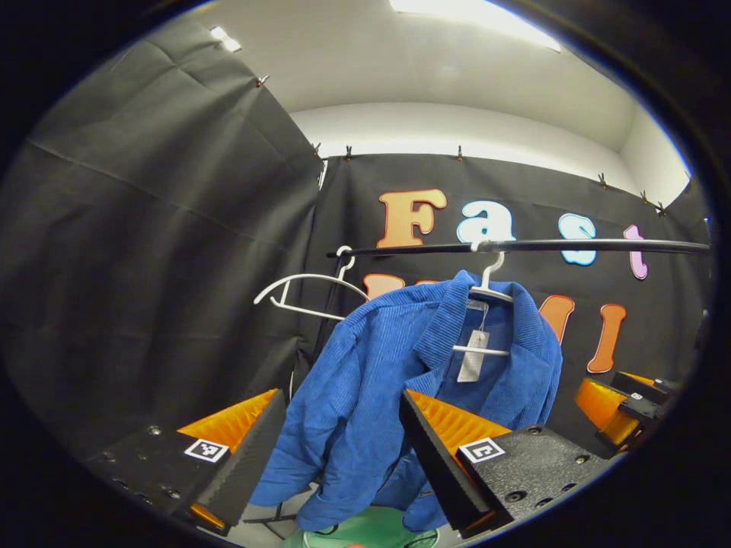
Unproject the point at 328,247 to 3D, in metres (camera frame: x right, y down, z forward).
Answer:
(-0.155, -0.127, 1.014)

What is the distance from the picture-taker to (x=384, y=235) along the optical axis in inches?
36.69

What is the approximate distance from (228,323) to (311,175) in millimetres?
880

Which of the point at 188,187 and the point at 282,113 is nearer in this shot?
the point at 188,187

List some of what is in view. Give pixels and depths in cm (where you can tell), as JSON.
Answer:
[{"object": "black rail", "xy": [545, 246], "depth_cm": 27.2}, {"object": "white hanger", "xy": [484, 285]}, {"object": "pale tag", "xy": [471, 356], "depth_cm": 32.3}]

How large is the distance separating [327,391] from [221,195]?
0.678m

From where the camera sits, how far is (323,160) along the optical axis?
4.000ft

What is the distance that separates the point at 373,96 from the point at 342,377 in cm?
269.6

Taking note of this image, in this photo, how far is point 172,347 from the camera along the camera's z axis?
1.499 feet

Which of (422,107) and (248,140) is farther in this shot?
(422,107)

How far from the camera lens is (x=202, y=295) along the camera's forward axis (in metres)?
0.568

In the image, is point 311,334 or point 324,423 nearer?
point 324,423

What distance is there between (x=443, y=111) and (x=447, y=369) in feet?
8.331

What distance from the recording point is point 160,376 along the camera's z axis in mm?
401

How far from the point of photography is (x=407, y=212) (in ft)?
3.079

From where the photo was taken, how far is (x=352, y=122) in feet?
6.637

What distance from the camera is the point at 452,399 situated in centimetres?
31.9

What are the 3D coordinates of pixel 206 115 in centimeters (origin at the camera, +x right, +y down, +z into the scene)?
(-45.8, -54.9, 45.4)
